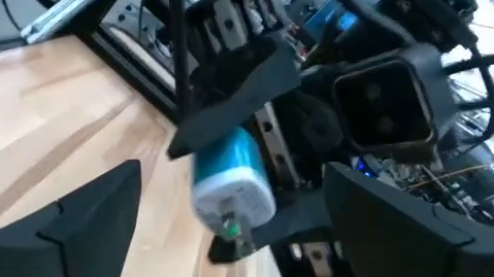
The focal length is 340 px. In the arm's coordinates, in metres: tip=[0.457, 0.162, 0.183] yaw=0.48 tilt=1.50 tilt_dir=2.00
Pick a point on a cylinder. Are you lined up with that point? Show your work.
Cylinder: at (227, 183)
Going straight down, the gripper lands: below the image
Offset right in the image ≈ 0.006 m
Offset up in the image ≈ 0.012 m
Image right, in the arm's axes = (cos(yaw), sin(yaw)) = (cos(0.48), sin(0.48)) = (0.887, 0.462)
Image up, in the arm's axes = (-sin(yaw), cos(yaw)) = (-0.462, 0.887)
Move = offset right × image right + offset up × image up = 0.006 × (0.887, 0.462) + 0.012 × (-0.462, 0.887) = (0.000, 0.013) m
New position = tip + move = (0.457, 0.162) + (0.000, 0.013) = (0.457, 0.175) m
Distance to move = √(0.000² + 0.013²) = 0.013 m
Lined up (within 0.02 m)? 0.013 < 0.02, so yes
